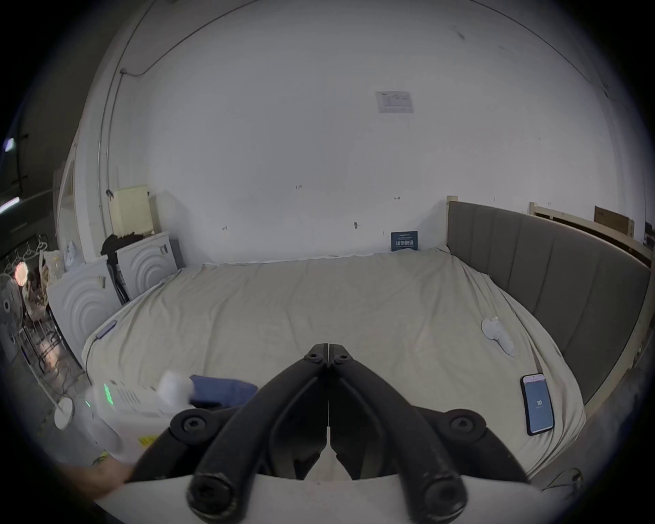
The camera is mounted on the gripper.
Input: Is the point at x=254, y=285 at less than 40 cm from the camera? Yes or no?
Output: no
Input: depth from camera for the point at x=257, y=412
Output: ~5.0 cm
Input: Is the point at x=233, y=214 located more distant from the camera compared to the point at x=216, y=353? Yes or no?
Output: yes
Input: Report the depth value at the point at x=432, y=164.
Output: ~101.0 cm
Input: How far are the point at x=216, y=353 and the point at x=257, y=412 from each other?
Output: ~56.2 cm
